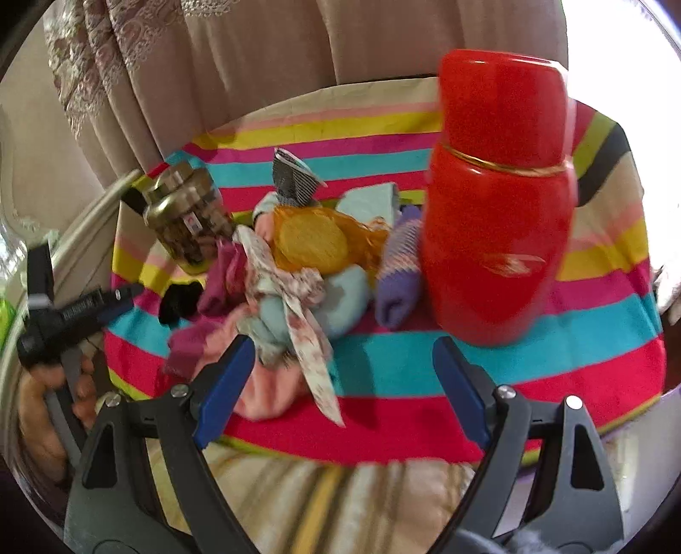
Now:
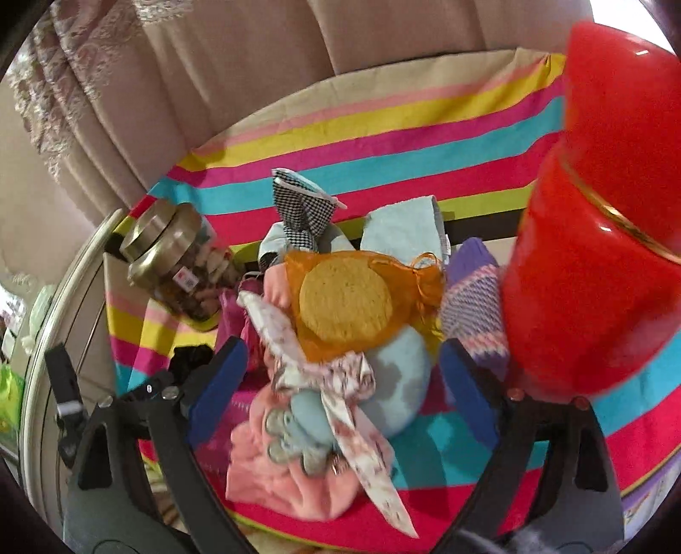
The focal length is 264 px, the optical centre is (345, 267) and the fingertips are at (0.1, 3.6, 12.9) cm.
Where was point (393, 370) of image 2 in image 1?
[339, 290]
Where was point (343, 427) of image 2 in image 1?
[295, 320]
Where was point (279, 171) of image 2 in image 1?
[279, 150]
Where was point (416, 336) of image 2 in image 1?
[360, 270]
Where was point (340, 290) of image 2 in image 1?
[310, 233]
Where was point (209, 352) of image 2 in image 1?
[199, 288]
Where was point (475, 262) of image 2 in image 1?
[408, 218]
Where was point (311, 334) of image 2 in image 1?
[284, 259]
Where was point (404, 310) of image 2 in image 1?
[355, 255]
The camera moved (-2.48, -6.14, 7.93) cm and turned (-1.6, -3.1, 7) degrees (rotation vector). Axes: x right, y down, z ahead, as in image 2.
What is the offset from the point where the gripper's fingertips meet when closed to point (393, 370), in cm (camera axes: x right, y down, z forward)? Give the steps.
Match in image 1: (339, 290)
Lens distortion: too large to triangulate
Depth by eye ≈ 18.5 cm
Right of the camera ≈ 3.6 cm
Down from the camera ≈ 7.8 cm
From the fingertips = (right, down, depth) - fingertips = (3.6, 7.8, 18.5) - (0.1, 3.6, 12.9) = (3.5, 4.2, 5.6) cm
Would the fingertips close on that exact spot? no
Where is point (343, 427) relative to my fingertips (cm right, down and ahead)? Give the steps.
Match in image 1: (295, 320)
Lens distortion: too large to triangulate
Depth by eye ≈ 15.0 cm
Right of the camera ≈ -0.1 cm
Down from the camera ≈ 10.5 cm
From the fingertips = (right, down, depth) - fingertips = (-0.1, 10.5, 15.0) - (0.1, 3.6, 12.9) = (-0.2, 6.9, 2.1) cm
Would the fingertips close on that exact spot? no
